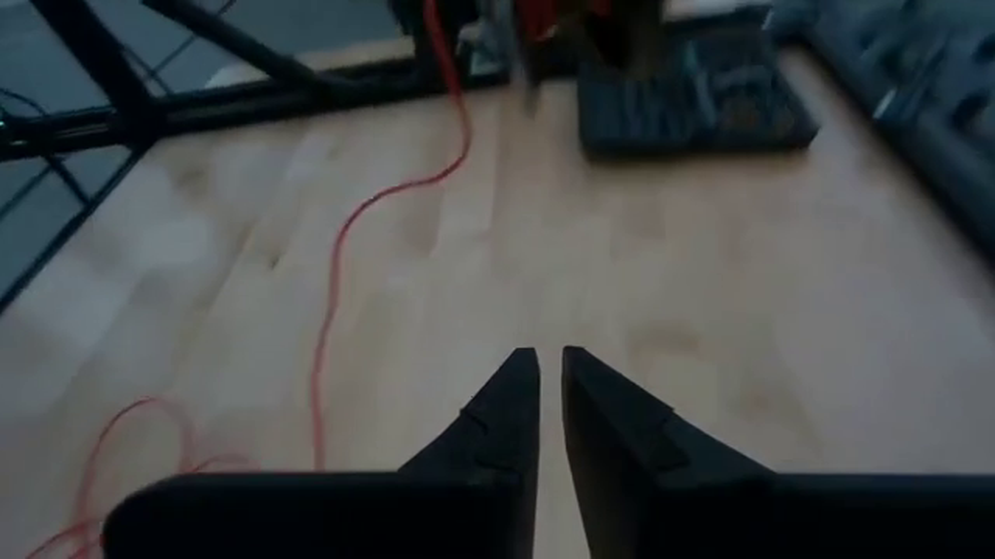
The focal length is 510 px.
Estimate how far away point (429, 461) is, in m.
0.06
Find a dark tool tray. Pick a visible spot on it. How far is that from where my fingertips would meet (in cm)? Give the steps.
Where the fingertips would meet: at (551, 367), depth ≈ 10.9 cm
Dark tool tray: at (717, 103), depth ≈ 41.7 cm
Forward = object depth - fingertip depth = 41.7 - 10.9 = 30.8 cm
Right of the fingertips ≈ 16.8 cm
Down from the fingertips ≈ -16.7 cm
Distance = √(forward² + right² + down²) = √(30.8² + 16.8² + (-16.7)²) = 38.9 cm
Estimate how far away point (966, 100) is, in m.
0.36
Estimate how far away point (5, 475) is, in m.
0.31
